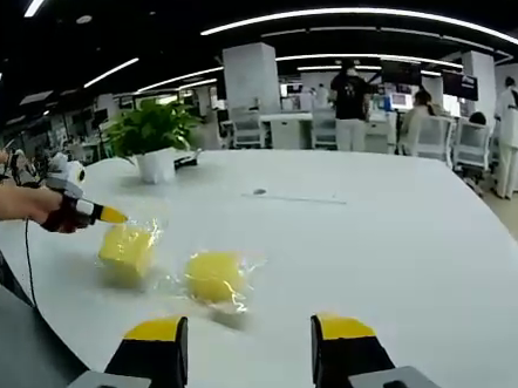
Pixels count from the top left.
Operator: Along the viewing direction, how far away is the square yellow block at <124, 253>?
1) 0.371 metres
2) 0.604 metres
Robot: 1) 0.371 metres
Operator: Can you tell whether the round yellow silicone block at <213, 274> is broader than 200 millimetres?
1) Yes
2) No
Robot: 2) No
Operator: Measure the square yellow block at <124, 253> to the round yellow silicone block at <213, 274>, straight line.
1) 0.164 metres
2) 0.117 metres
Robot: 1) 0.164 metres
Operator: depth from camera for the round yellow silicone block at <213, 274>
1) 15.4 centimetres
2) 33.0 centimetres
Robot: 2) 33.0 centimetres
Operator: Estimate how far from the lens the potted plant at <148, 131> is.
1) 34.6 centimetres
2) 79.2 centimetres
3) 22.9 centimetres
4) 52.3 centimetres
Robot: 2) 79.2 centimetres
